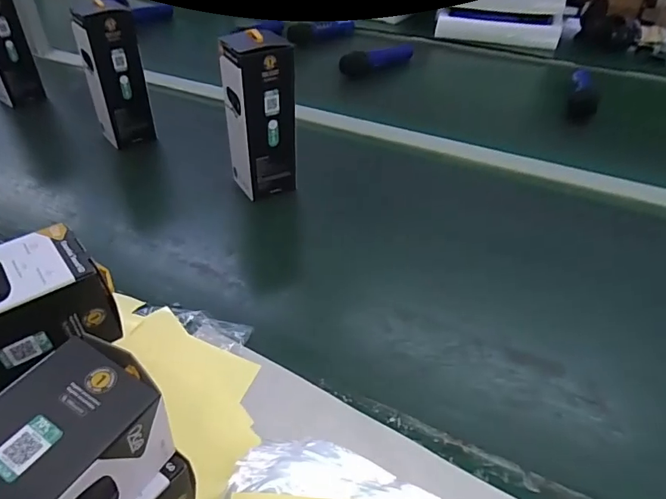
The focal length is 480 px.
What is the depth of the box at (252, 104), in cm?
65.9
